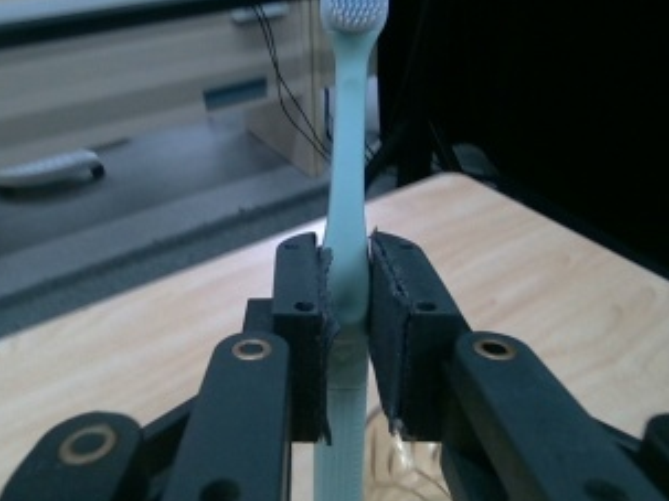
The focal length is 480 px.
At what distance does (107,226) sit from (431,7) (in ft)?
4.13

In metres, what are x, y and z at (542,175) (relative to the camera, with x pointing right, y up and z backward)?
(0.596, 0.218, -1.433)

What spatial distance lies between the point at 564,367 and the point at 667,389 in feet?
0.20

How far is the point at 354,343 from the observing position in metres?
0.10

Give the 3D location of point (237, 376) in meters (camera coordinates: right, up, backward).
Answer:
(-0.013, -0.017, -0.065)

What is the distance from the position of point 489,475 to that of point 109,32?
1.13 m

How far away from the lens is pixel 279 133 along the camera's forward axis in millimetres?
2002

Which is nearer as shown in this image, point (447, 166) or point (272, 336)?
point (272, 336)

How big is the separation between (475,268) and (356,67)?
36.8 centimetres

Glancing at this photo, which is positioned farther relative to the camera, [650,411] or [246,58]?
[246,58]

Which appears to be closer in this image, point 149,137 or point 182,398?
point 182,398

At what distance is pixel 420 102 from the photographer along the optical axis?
1493 mm

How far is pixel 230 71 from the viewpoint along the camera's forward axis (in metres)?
1.49

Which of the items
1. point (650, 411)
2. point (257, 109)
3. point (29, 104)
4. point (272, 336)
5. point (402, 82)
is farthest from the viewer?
point (257, 109)

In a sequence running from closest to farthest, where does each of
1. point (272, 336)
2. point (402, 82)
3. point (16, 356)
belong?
point (272, 336) < point (16, 356) < point (402, 82)

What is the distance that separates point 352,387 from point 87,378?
307 millimetres

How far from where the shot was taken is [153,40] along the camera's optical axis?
1.31 m

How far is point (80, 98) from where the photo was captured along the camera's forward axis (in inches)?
50.66

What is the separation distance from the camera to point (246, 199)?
1.77 m

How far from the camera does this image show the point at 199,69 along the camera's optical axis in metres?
1.43

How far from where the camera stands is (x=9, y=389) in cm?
33.2

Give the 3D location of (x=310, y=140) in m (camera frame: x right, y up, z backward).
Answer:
(-0.094, 0.409, -1.772)

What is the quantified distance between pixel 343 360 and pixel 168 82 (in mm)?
1488
